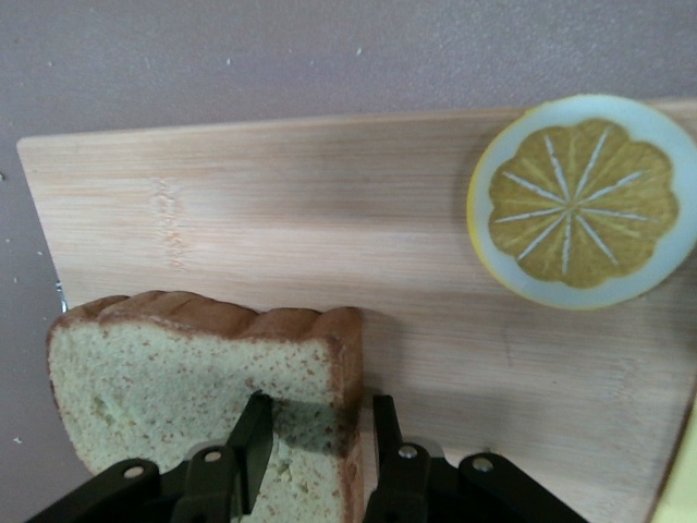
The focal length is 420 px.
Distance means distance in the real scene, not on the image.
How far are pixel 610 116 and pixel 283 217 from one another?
0.099 meters

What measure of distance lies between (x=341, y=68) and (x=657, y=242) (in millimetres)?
105

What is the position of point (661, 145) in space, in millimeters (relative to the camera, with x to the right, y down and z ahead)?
(77, -29, 104)

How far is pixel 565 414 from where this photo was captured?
0.455 feet

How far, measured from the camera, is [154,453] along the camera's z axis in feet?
0.603

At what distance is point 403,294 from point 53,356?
0.154 m

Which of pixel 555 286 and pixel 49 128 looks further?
pixel 49 128

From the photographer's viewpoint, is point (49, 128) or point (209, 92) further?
point (49, 128)

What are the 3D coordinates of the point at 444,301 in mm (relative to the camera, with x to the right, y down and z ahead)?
(31, 12, 138)

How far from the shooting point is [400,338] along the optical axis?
0.148m

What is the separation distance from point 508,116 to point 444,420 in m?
0.106

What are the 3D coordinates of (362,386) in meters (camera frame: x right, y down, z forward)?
(0.004, 0.046, 0.158)

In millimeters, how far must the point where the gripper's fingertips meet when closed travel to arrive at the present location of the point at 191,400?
52

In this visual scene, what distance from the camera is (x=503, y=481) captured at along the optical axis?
101 millimetres

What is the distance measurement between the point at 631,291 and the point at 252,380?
0.124 metres

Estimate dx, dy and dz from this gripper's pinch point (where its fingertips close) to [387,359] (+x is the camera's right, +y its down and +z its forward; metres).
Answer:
(0.024, -0.025, -0.011)

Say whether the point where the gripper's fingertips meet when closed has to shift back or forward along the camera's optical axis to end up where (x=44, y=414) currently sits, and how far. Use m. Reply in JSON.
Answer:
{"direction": "forward", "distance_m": 0.092}

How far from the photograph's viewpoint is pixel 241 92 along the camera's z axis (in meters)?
0.147

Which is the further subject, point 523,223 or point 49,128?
point 49,128

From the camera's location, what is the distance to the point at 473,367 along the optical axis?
0.469 feet

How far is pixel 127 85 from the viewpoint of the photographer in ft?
0.526

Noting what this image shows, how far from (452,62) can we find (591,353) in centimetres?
9.8

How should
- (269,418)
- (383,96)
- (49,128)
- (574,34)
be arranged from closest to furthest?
(574,34) → (383,96) → (269,418) → (49,128)

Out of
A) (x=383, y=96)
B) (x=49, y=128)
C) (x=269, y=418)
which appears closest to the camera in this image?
(x=383, y=96)

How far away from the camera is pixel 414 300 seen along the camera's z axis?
14.1 cm

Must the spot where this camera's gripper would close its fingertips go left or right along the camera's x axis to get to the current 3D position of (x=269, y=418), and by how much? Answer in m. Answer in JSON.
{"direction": "left", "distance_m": 0.019}

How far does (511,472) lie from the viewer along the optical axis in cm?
10.4
